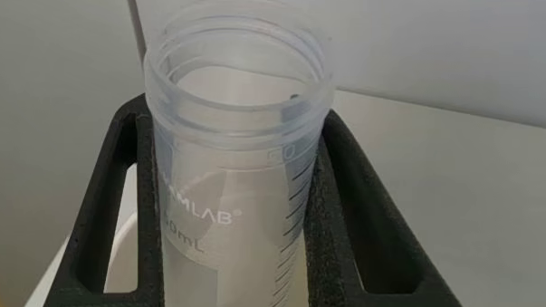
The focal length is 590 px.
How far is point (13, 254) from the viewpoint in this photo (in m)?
0.810

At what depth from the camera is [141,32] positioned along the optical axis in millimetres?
371

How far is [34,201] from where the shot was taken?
63.8 cm

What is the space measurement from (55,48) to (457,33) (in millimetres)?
269

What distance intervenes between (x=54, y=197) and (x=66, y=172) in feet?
0.234

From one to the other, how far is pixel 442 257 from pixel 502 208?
0.038 meters

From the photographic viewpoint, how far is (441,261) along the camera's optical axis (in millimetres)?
276

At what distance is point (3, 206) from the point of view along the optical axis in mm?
684

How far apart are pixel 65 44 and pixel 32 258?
497 millimetres

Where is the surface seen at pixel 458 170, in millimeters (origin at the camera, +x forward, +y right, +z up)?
(306, 89, -8)

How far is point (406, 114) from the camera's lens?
335 millimetres

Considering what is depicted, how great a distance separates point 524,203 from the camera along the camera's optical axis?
11.36 inches

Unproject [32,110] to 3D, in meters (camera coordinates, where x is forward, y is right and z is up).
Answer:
(0.485, -0.211, 0.037)

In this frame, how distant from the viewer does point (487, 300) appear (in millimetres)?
260

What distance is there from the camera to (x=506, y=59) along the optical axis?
0.297 meters

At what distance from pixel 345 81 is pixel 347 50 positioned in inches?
0.90

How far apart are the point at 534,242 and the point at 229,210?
0.673ft

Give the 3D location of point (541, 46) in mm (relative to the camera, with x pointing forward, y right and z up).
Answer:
(287, 120, 49)
